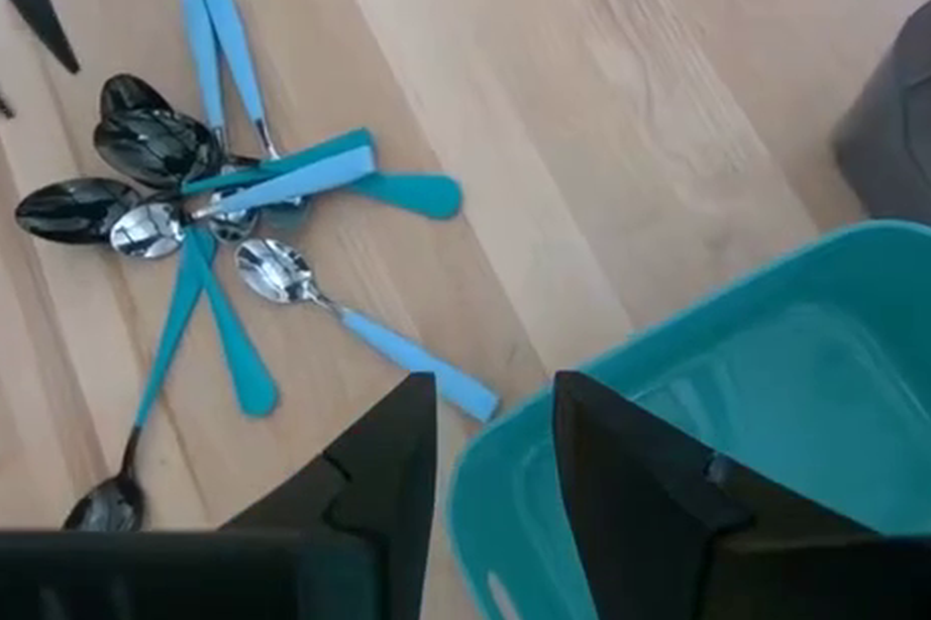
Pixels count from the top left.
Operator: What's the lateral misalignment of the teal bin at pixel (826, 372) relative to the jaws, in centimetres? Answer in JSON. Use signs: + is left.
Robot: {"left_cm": -16.4}
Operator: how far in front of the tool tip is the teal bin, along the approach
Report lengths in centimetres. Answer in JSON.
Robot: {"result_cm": 15.9}
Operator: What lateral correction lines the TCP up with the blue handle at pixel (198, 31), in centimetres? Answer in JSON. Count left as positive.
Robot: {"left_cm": 14.4}
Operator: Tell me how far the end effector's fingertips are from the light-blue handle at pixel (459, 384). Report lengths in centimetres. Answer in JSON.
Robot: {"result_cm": 20.8}
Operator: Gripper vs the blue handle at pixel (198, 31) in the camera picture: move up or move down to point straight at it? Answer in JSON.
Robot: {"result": "up"}
